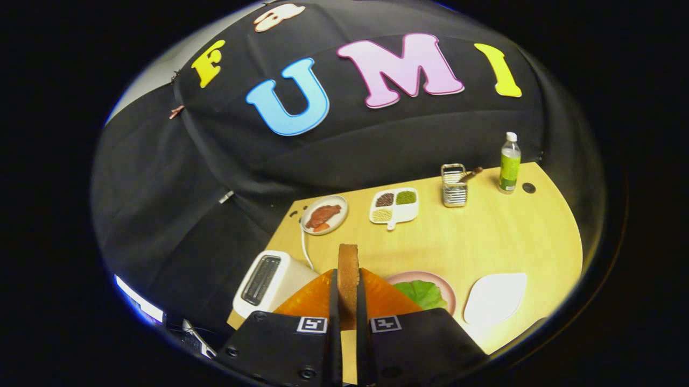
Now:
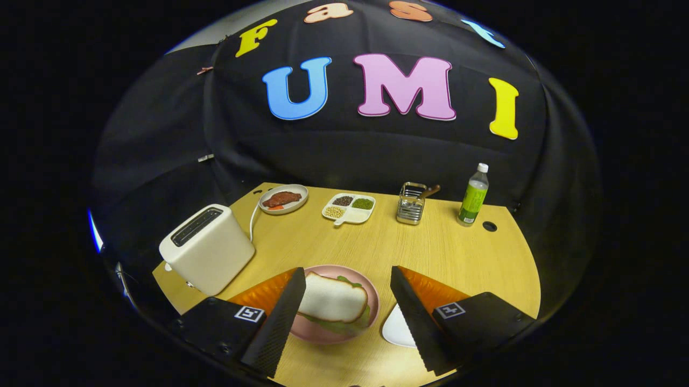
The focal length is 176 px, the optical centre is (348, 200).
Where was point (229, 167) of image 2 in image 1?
[253, 197]
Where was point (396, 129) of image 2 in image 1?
[411, 113]
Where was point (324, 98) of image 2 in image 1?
[326, 101]
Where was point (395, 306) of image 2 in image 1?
[470, 291]
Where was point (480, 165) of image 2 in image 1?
[508, 135]
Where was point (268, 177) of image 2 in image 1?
[297, 195]
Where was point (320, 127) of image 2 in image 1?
[333, 132]
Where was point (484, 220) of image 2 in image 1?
[522, 183]
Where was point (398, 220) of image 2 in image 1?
[446, 206]
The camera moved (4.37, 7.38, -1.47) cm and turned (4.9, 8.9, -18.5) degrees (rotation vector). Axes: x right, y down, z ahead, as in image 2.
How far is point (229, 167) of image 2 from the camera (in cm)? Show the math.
Match in image 1: (253, 197)
Lens distortion: too large to triangulate
Depth ≈ 89.0 cm
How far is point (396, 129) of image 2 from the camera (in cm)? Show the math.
Match in image 1: (411, 113)
Lens distortion: too large to triangulate
Depth ≈ 56.3 cm
